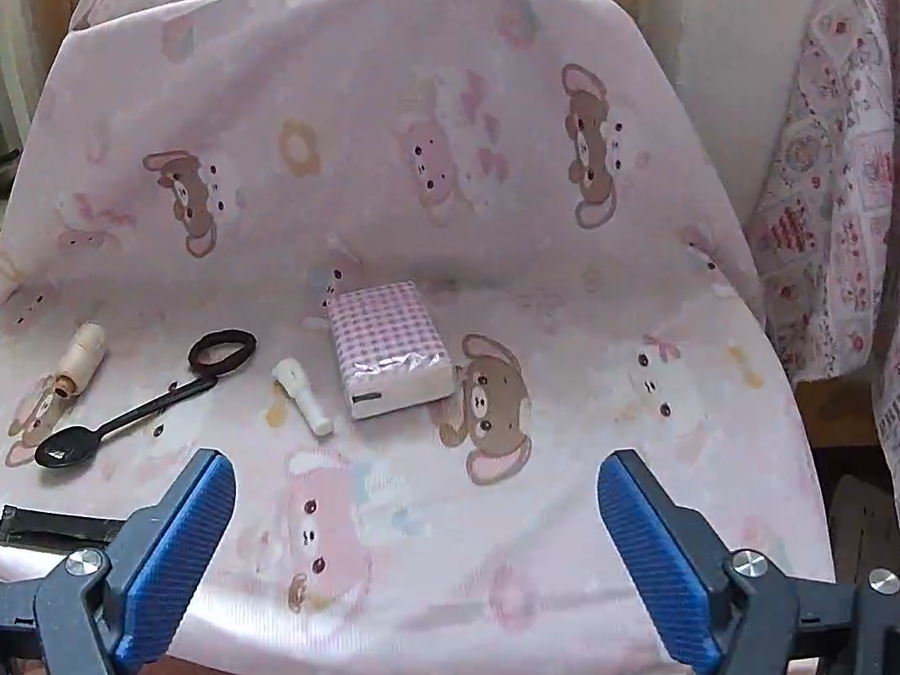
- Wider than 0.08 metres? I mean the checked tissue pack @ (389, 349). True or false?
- false
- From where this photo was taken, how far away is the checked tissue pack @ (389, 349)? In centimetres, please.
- 25.4 centimetres or so.
